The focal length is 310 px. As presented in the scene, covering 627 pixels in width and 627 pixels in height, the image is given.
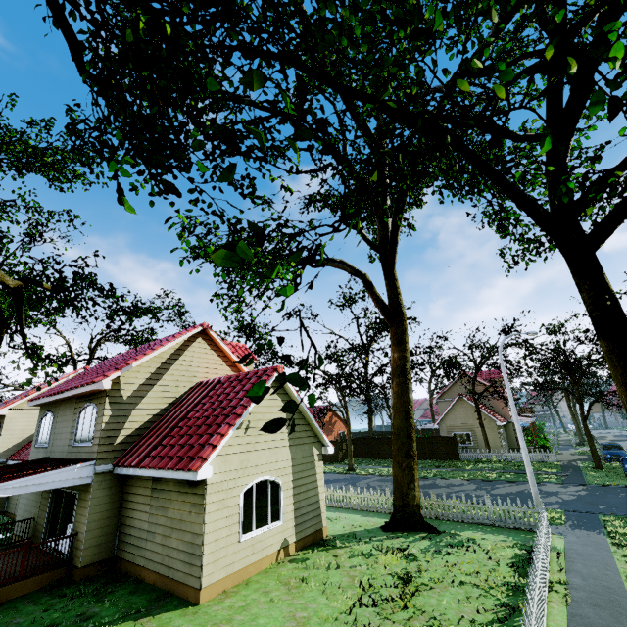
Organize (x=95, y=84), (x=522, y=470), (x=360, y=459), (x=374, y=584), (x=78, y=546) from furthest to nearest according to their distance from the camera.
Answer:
(x=360, y=459) > (x=522, y=470) > (x=78, y=546) > (x=374, y=584) > (x=95, y=84)

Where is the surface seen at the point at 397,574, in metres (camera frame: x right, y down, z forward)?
(2.48, 7.74, 9.30)

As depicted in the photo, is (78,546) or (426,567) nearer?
(426,567)

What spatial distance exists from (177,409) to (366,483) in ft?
56.4

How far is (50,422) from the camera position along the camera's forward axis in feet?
50.1

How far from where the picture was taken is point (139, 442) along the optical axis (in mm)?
12352

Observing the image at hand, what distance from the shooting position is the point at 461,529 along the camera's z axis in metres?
12.9

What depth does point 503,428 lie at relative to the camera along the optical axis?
35812 millimetres

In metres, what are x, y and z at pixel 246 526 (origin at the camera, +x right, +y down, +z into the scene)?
(-2.15, 6.83, 10.05)

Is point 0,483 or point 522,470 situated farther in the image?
point 522,470

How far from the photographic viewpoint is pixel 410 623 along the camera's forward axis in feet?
23.3

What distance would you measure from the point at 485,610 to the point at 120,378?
13.7 m

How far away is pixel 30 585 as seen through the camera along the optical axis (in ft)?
31.9

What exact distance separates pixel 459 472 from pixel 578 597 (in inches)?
766

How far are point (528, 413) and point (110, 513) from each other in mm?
59144

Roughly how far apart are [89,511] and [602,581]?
15.8 m

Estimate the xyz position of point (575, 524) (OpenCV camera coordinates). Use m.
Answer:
(10.85, 8.74, 12.98)

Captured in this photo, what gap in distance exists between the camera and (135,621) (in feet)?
25.6

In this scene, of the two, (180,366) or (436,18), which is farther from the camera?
(180,366)

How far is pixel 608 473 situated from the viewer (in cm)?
2203

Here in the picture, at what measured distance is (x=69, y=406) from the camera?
14.2 metres

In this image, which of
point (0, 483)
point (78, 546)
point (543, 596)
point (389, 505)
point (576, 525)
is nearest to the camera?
point (543, 596)

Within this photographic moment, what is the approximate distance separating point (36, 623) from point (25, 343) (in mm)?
7802
